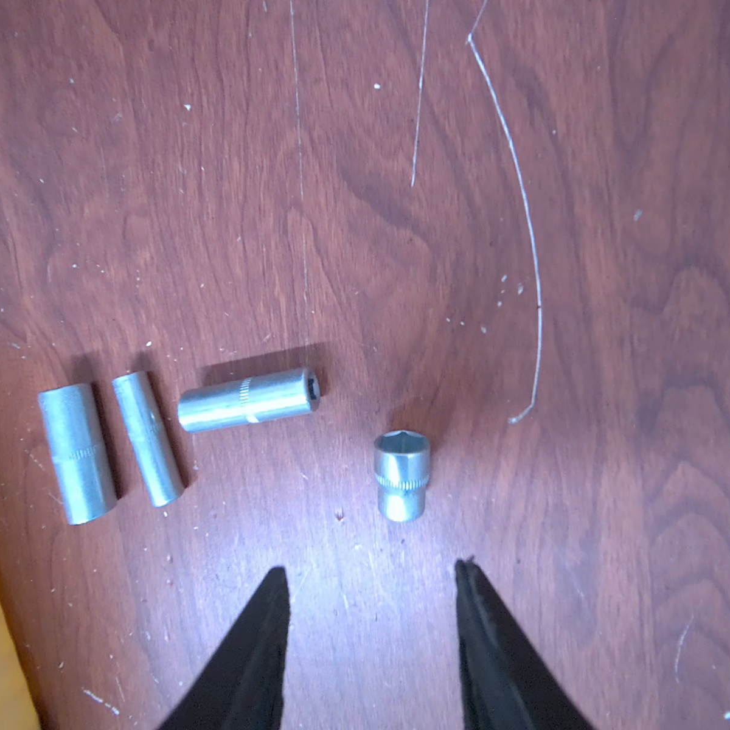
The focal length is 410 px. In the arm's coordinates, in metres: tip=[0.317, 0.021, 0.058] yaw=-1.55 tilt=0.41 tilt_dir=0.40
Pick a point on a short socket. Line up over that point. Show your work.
Short socket: pixel (401, 484)
Spot straight below the gripper: (401, 523)
Gap right in the picture ≈ 0.000 m
Gap up in the picture ≈ 0.012 m
Picture right, in the arm's axes = (cos(yaw), sin(yaw)) = (cos(-1.55), sin(-1.55)) = (0.021, -1.000)
Picture up, in the arm's axes = (-sin(yaw), cos(yaw)) = (1.000, 0.021)
Move = gap right · picture right + gap up · picture up = 0.000 · (0.021, -1.000) + 0.012 · (1.000, 0.021) = (0.012, 0.000) m
Goal = tip + move = (0.317, 0.021) + (0.012, 0.000) = (0.329, 0.021) m
Length of the move = √(0.012² + 0.000²) = 0.012 m
Lined up already (within 0.02 m)? 0.012 < 0.02, so yes
